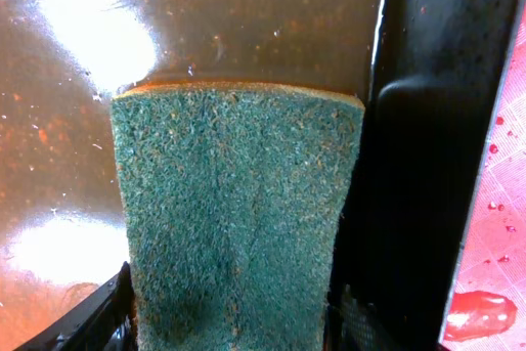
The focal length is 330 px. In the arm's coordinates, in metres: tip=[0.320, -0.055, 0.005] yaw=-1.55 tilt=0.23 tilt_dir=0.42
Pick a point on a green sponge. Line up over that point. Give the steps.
Green sponge: pixel (235, 187)
Spot straight below the gripper: (233, 285)
Offset right in the image ≈ 0.002 m
Offset up in the image ≈ 0.032 m
Image right, in the arm's axes = (cos(yaw), sin(yaw)) = (cos(-1.55), sin(-1.55)) = (0.021, -1.000)
Image up, in the arm's axes = (-sin(yaw), cos(yaw)) = (1.000, 0.021)
Move = offset right × image right + offset up × image up = 0.002 × (0.021, -1.000) + 0.032 × (1.000, 0.021) = (0.032, -0.001) m
New position = tip + move = (0.320, -0.055) + (0.032, -0.001) = (0.352, -0.056) m
Distance to move = √(0.032² + (-0.001)²) = 0.032 m
Lined up to begin with (within 0.02 m)? 0.032 ≥ 0.02, so no
